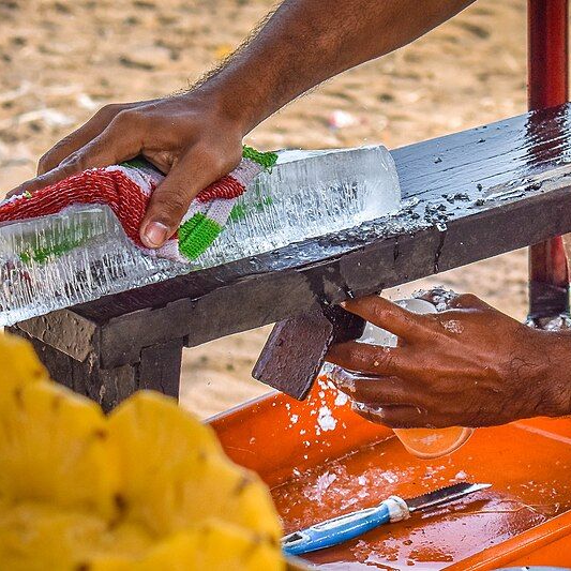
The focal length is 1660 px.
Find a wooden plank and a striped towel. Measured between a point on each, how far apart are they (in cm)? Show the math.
Wooden plank: at (303, 348), depth ≈ 139.6 cm
Striped towel: at (135, 200), depth ≈ 132.9 cm
Offset in the image plane ≈ 18.3 cm
Depth offset = 139.6 - 132.9 = 6.7 cm
Distance = sqrt(offset in the image plane^2 + depth offset^2) = sqrt(18.3^2 + 6.7^2) = 19.5 cm
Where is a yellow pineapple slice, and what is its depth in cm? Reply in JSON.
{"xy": [49, 539], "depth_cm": 83.4}
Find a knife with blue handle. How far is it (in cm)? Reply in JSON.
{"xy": [371, 519], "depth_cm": 148.9}
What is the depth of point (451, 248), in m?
1.44
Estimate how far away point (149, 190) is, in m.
1.35
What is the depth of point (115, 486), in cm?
84.9
